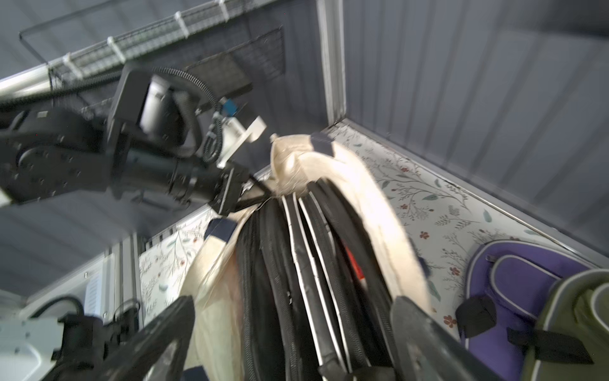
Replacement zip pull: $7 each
[request] how far from the black cases at (297, 280) are the gripper tips right now
In metres, please. Reply in plain English.
[reply] I'd put it at 0.18 meters.
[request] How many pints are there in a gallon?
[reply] 8 pints
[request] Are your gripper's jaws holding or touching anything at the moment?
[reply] The dark jaws at the bottom edge are around the cream bag of black items, but I can't tell for certain whether they're touching it.
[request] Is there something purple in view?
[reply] Yes, on the right.
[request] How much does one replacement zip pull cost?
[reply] $7
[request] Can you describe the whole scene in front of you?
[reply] An open cream bag packed with upright black cases sits on a white surface with a floral pattern, and a black robot arm reaches towards it from the left. Purple and olive green bags are on the right. Grey panelled walls surround the area, with a white wire rack at the upper left.
